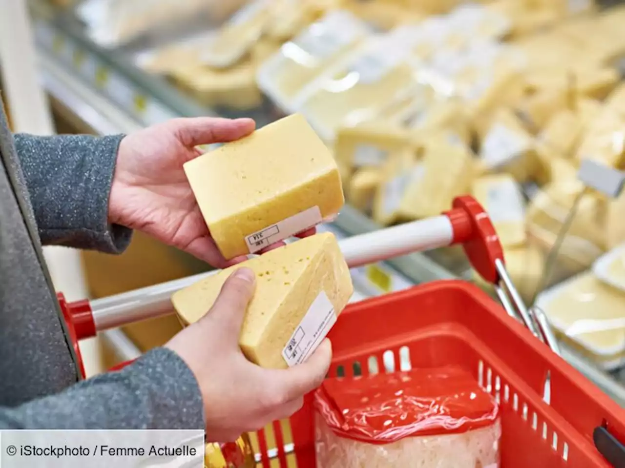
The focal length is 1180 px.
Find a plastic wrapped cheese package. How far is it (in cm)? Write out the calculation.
Position in the image: (359, 83)
Opposite edges: (308, 120), (418, 37)
Span in the image = √((418 − 308)² + (120 − 37)²) = 138 px
Actual span ≈ 18.0 cm
Distance = focal length × actual span ÷ span in the image = 1180 × 18.0 ÷ 138 = 153.9 cm
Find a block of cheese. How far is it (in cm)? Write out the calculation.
Position in the image: (281, 300)
Opposite edges: (186, 323), (350, 277)
Span in the image = √((350 − 186)² + (323 − 277)²) = 170 px
Actual span ≈ 11.8 cm
Distance = focal length × actual span ÷ span in the image = 1180 × 11.8 ÷ 170 = 81.9 cm
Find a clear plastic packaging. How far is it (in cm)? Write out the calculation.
Position in the image: (406, 421)
Opposite edges: (316, 421), (499, 422)
Span in the image = √((499 − 316)² + (422 − 421)²) = 183 px
Actual span ≈ 13.5 cm
Distance = focal length × actual span ÷ span in the image = 1180 × 13.5 ÷ 183 = 87.0 cm
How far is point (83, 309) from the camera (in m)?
0.89
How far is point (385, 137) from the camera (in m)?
1.39
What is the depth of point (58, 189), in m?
0.90
